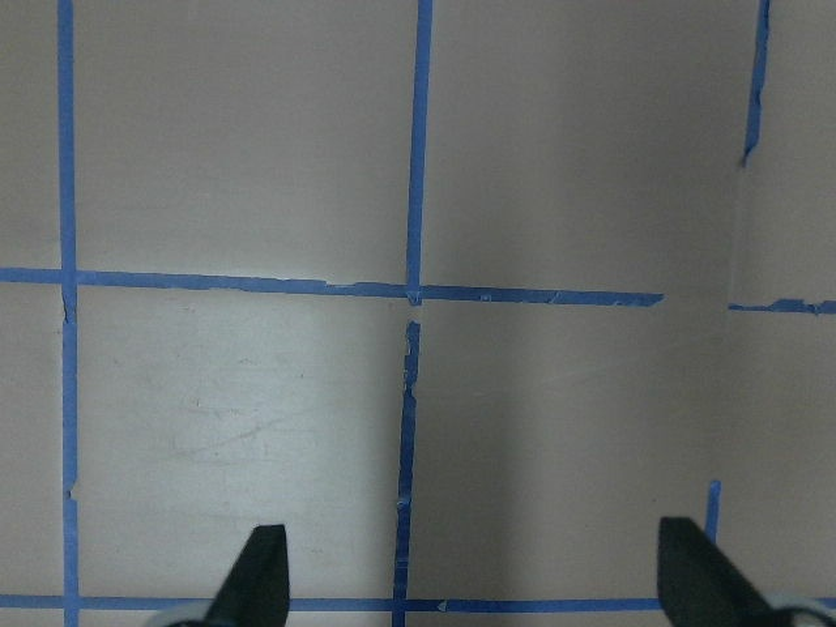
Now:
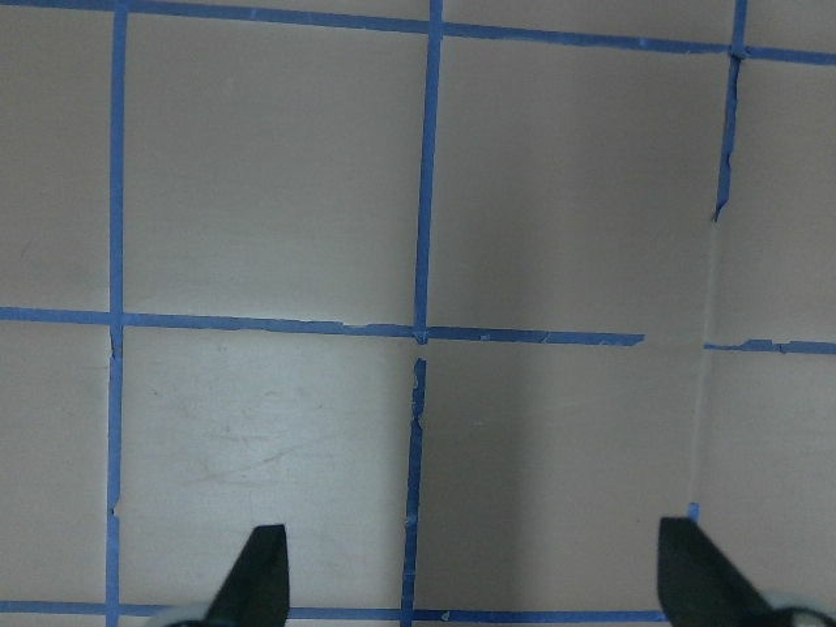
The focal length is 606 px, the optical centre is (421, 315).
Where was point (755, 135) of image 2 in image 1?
[789, 69]
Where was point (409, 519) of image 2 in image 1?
[401, 500]
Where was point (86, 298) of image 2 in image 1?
[34, 253]
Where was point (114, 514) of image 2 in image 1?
[71, 496]
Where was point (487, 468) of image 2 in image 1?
[488, 443]
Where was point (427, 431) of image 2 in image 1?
[422, 403]
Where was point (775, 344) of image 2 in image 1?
[807, 304]
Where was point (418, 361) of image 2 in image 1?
[411, 324]
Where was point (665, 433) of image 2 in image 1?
[685, 404]
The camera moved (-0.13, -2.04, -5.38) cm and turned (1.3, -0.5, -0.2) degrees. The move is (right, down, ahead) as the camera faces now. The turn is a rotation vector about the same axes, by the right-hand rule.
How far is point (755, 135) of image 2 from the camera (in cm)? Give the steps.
In image 1: (789, 69)
Lens distortion: small
With the camera's turn undone = (789, 69) rotated by (-1.3, 0.5, 0.2) degrees = (794, 85)
Shift in y = 85 - 135 = -50 px
Pixels from centre = 85 - 315 = -230 px
Depth = (focal length * move down - pixels from centre * move ahead) / shift = (606 * (-2.04) - (-230) * (-5.38)) / (-50) = (-1236.24 - 1237.4) / (-50) = -2473.64 / (-50) = 49.5 cm
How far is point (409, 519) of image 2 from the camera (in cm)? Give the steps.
In image 1: (401, 500)
Lens distortion: small
With the camera's turn undone = (401, 500) rotated by (-1.3, 0.5, 0.2) degrees = (405, 515)
Shift in x = 405 - 409 = -4 px, too small to triangulate
Depth ~ 50.5 cm
